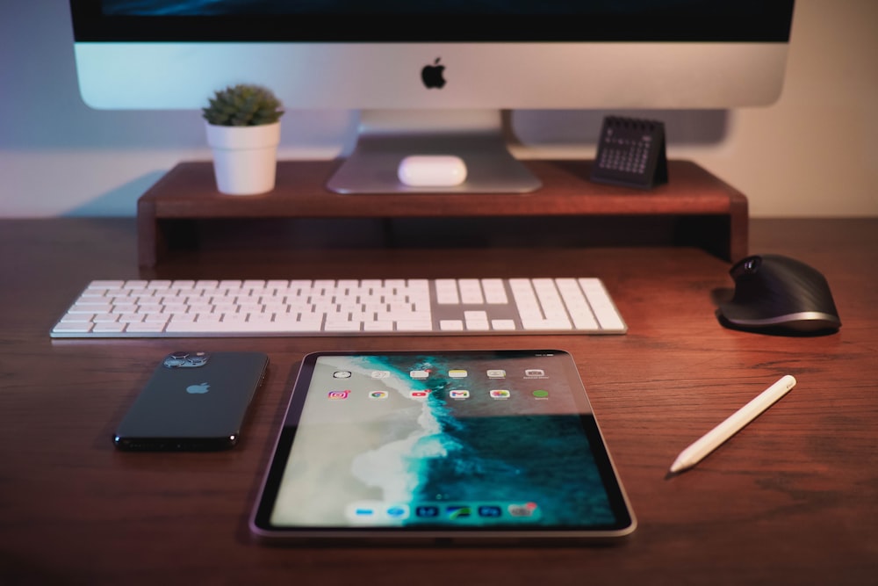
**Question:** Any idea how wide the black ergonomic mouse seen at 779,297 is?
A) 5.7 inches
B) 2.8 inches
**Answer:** B) 2.8 inches

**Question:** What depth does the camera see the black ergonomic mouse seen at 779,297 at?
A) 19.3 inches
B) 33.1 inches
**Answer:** B) 33.1 inches

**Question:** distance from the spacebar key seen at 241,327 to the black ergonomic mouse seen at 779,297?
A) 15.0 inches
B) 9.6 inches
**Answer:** A) 15.0 inches

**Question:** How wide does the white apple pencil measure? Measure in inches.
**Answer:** 0.4 inches.

